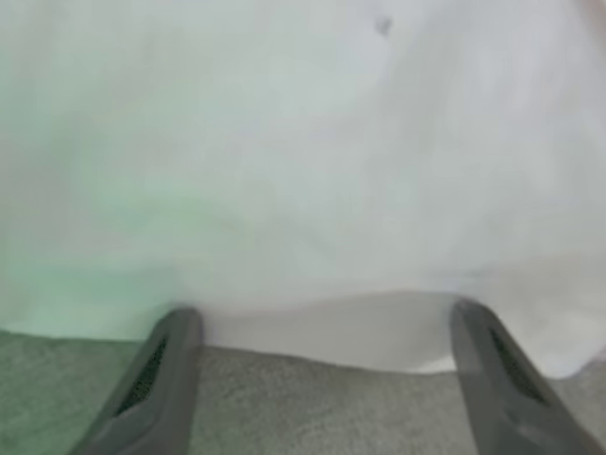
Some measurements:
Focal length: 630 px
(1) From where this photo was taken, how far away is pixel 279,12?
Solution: Looks like 109 millimetres.
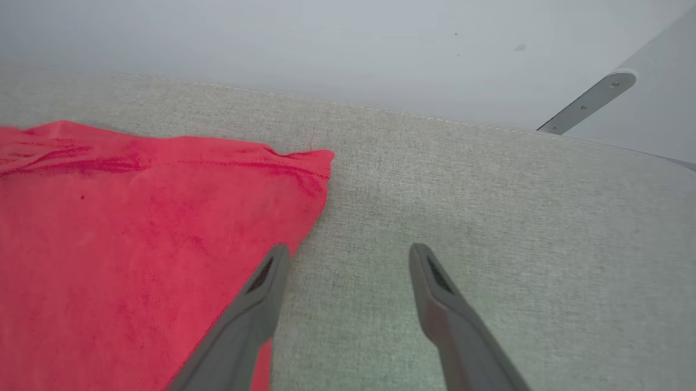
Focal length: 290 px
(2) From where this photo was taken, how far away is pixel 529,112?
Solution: Looks like 381 millimetres.
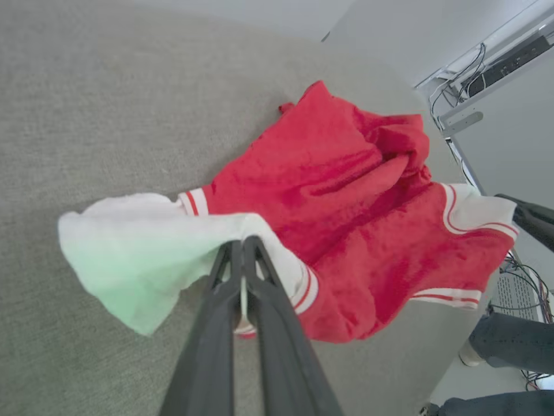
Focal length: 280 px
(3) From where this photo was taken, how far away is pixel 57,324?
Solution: Looks like 140 millimetres.
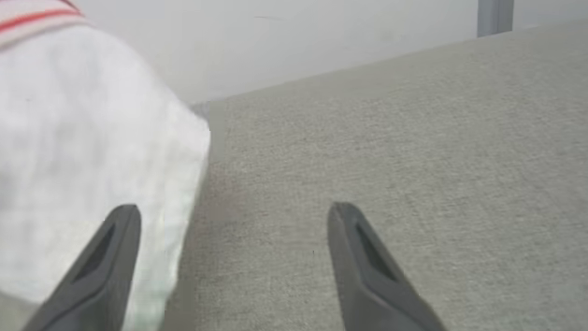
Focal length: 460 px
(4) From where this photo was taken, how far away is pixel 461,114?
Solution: Looks like 301 millimetres.
